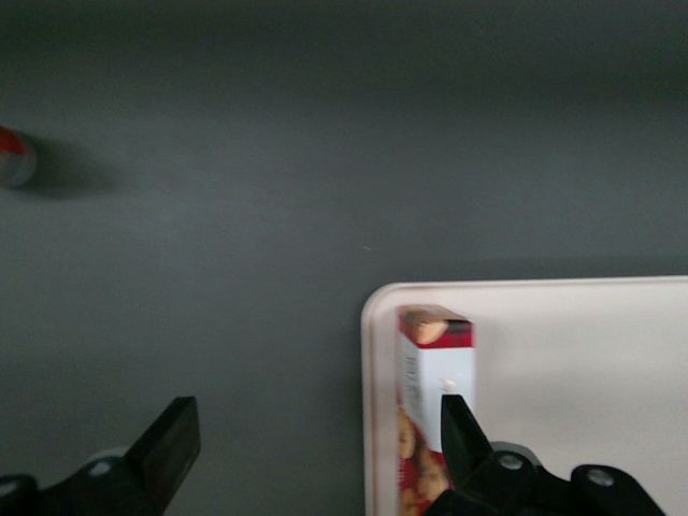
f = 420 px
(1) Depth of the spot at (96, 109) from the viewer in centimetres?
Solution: 38.8 centimeters from the camera.
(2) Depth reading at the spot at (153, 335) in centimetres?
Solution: Close to 40.0 centimeters.
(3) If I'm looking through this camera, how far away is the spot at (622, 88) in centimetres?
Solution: Depth: 40.4 centimeters.
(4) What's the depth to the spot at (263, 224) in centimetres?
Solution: About 39.5 centimeters.
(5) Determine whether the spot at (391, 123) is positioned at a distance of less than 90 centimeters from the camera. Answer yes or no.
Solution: Yes.
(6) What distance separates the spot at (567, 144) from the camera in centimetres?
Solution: I'd say 40.3 centimeters.
